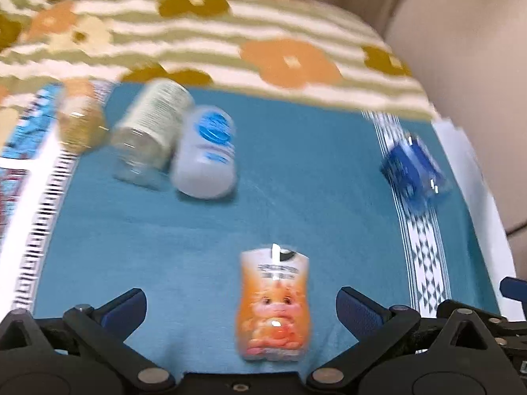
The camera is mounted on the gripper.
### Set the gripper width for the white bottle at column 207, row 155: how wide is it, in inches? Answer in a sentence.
Measured across, the white bottle at column 207, row 155 comes to 2 inches.

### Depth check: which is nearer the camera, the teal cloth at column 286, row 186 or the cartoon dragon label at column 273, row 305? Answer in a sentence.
Between the cartoon dragon label at column 273, row 305 and the teal cloth at column 286, row 186, the nearer to the camera turns out to be the cartoon dragon label.

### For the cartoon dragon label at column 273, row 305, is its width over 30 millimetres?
yes

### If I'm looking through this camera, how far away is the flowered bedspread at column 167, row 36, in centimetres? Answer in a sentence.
From the viewpoint of this photo, the flowered bedspread at column 167, row 36 is 74 centimetres away.

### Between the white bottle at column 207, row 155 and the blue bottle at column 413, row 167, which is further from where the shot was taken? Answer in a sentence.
When the blue bottle at column 413, row 167 and the white bottle at column 207, row 155 are compared by camera distance, the farther is the blue bottle.

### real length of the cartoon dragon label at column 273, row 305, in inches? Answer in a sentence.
Based on the photo, the length of the cartoon dragon label at column 273, row 305 is estimated at 3 inches.

